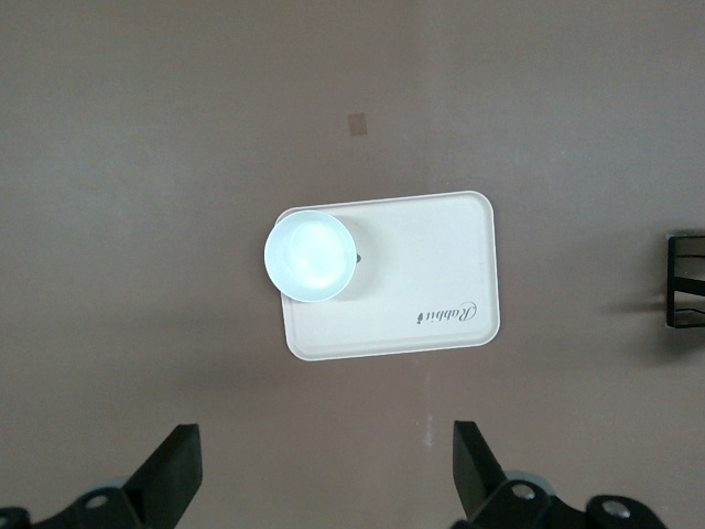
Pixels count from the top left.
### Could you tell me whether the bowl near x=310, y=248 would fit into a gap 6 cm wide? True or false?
false

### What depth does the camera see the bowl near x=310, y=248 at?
59 cm

